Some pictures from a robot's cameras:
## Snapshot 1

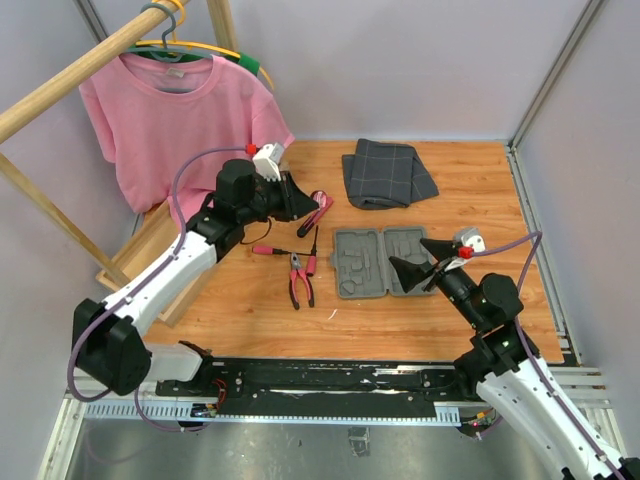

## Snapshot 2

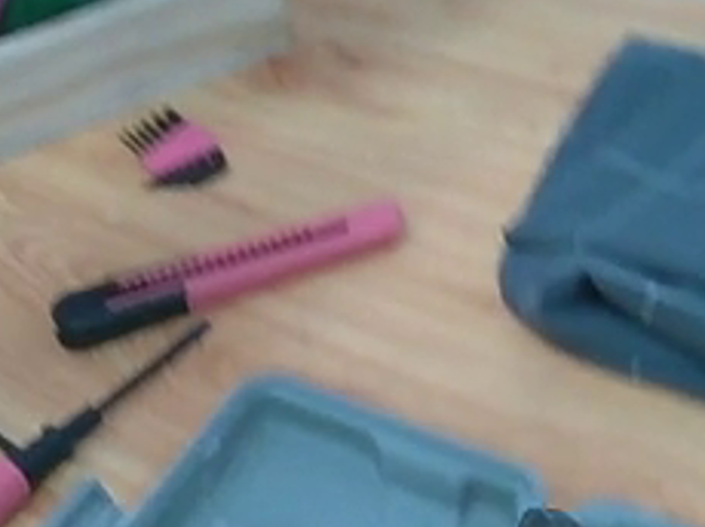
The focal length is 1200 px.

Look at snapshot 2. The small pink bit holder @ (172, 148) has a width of 37 millimeters.
